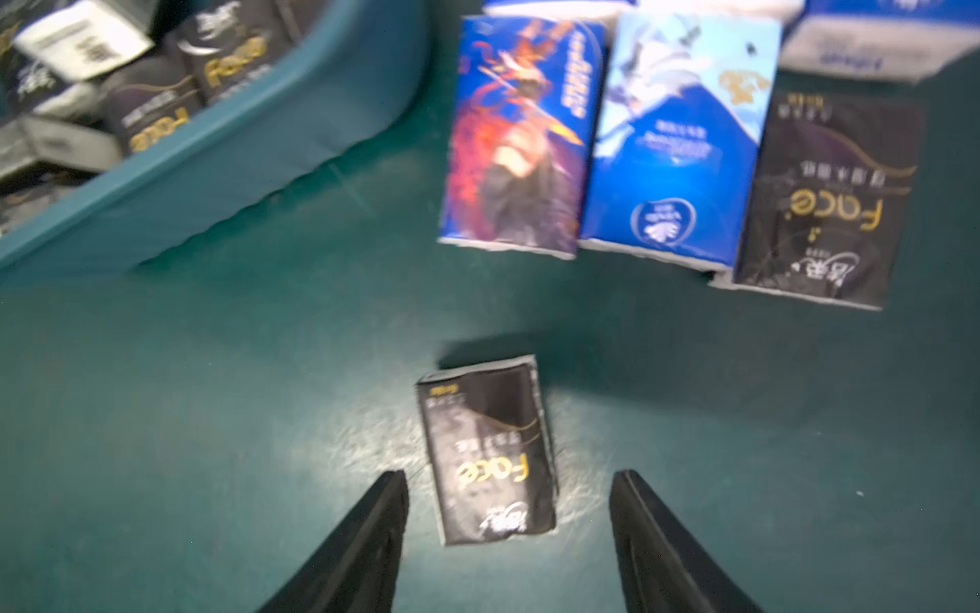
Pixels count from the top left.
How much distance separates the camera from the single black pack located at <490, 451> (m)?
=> 0.135 m.
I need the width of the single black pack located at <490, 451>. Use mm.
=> 49 mm.
